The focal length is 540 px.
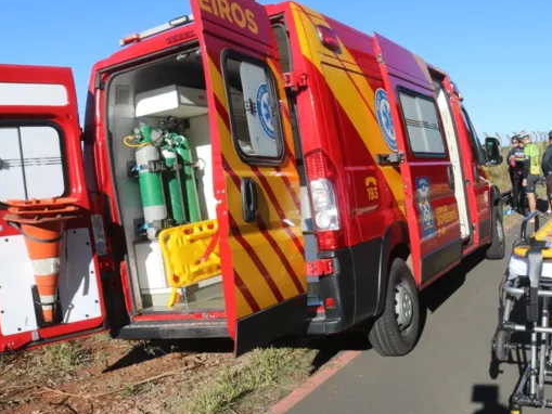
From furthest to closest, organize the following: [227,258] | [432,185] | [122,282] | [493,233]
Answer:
[493,233] > [432,185] > [122,282] > [227,258]

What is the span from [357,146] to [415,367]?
1.86 m

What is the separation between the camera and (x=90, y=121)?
181 inches

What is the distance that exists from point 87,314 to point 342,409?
2.04 meters

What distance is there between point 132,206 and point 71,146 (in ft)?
2.92

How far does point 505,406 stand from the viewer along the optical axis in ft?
11.7

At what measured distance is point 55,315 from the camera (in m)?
4.11

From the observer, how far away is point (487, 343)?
474 centimetres

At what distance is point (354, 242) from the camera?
12.7 feet

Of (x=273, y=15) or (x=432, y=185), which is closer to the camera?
(x=273, y=15)

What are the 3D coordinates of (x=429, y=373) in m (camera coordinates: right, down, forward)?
(1.22, 1.32, 4.22)

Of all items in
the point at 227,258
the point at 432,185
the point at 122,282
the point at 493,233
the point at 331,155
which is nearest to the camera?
the point at 227,258

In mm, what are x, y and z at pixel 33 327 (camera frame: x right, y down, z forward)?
(-1713, 857, 4003)

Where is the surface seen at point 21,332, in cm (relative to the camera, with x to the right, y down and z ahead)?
(-177, 88, 395)

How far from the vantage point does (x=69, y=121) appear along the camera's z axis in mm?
4265

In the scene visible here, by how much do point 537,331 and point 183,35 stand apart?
119 inches

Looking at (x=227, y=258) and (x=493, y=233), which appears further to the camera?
(x=493, y=233)

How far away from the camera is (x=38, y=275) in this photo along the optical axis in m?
3.98

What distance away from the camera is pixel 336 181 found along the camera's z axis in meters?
3.79

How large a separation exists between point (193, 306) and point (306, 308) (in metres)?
1.48

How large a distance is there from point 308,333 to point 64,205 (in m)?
1.99

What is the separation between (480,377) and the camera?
4034 mm

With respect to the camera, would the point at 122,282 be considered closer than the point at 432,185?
Yes
